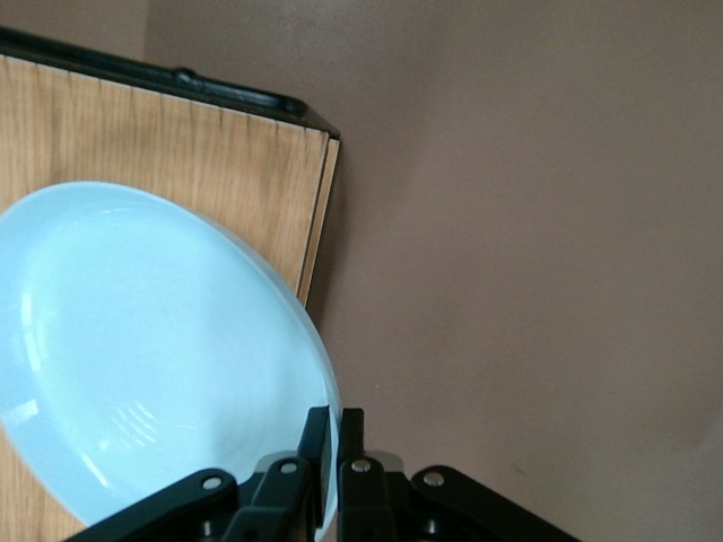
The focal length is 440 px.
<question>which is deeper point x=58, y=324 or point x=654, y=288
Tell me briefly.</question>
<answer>Point x=654, y=288, it's more distant.</answer>
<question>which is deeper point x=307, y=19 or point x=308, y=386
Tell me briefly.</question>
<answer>Point x=307, y=19, it's more distant.</answer>
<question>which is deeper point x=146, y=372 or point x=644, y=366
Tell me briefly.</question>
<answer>Point x=644, y=366, it's more distant.</answer>
